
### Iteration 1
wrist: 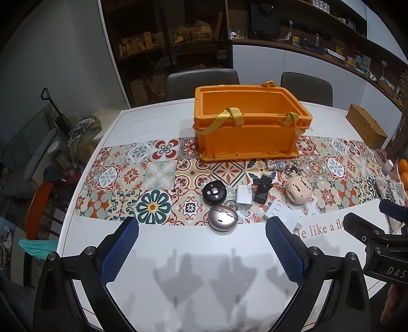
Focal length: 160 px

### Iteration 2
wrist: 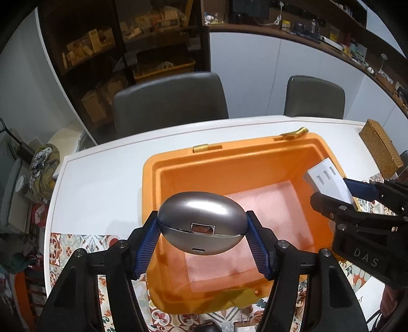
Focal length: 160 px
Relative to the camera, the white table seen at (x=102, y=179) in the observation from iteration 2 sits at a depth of 37 centimetres.
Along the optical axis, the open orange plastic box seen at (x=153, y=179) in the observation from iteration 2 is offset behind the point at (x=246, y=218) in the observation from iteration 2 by 9 centimetres.
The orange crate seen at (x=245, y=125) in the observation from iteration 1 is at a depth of 33 centimetres.
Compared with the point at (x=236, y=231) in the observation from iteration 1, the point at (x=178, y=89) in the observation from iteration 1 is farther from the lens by 39 centimetres.
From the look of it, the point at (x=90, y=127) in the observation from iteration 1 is 108 centimetres from the camera.
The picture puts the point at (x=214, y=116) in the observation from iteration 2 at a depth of 50 centimetres.
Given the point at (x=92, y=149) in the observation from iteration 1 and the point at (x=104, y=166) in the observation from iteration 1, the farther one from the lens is the point at (x=92, y=149) in the observation from iteration 1.
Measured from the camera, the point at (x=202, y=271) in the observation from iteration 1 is 26 centimetres away.
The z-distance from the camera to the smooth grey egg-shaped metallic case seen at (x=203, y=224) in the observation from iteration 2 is 9 centimetres.
